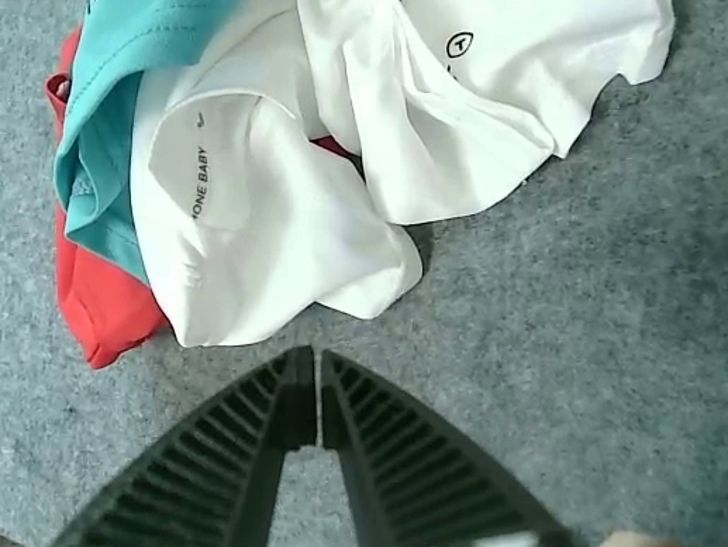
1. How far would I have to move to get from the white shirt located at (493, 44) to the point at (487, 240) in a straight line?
About 7 centimeters.
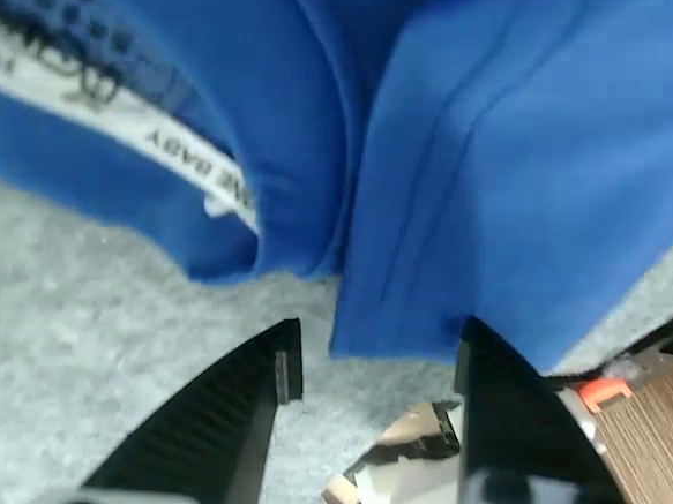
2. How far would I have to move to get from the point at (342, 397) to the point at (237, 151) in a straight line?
About 11 centimeters.
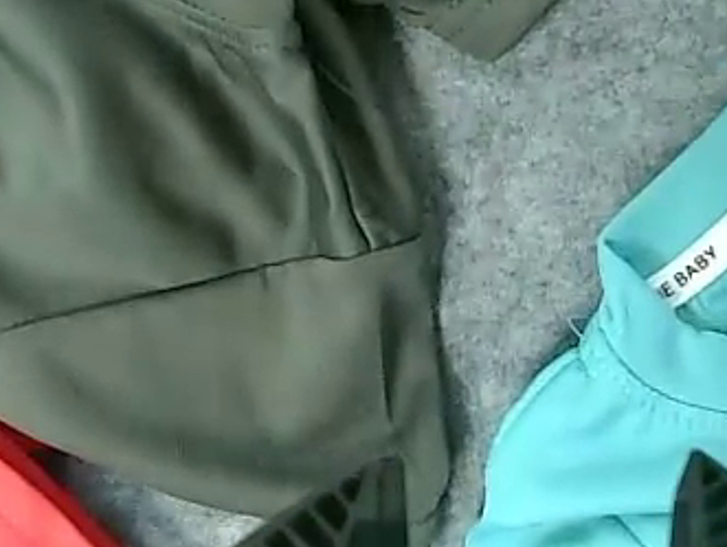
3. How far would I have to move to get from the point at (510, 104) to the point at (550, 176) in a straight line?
About 2 centimeters.
